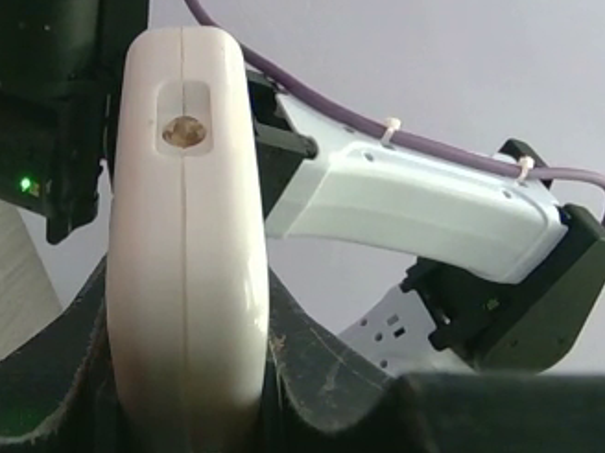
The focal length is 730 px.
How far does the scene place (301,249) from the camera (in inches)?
33.29

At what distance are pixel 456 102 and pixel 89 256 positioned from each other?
448mm

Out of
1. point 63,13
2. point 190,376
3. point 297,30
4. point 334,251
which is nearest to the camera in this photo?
point 190,376

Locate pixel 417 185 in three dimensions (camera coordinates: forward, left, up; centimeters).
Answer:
(36.3, -5.5, 2.1)

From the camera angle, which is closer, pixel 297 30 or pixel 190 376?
pixel 190 376

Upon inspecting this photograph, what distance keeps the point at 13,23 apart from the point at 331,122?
167 mm

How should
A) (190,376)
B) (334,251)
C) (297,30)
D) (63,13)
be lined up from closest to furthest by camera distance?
(190,376) < (63,13) < (297,30) < (334,251)

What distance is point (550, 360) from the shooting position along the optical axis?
46.6 cm

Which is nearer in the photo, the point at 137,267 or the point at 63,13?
the point at 137,267

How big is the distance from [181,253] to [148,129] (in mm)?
18

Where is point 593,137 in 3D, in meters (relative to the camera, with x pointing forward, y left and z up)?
(0.860, -0.325, 0.102)

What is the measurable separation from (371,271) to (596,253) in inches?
18.02

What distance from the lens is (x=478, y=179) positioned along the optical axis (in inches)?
15.49

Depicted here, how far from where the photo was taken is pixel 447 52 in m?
0.82

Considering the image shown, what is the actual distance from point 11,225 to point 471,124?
20.27 inches

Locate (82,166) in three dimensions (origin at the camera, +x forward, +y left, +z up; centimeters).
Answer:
(29.1, 9.1, 2.5)

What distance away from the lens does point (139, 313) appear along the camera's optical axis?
0.228ft

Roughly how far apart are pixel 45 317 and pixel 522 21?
608mm

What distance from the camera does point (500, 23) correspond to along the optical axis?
0.82 metres

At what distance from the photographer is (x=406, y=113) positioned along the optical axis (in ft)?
2.72

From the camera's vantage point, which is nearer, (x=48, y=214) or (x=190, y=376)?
(x=190, y=376)

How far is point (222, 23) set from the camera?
785 millimetres

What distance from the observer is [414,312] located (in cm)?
48.1
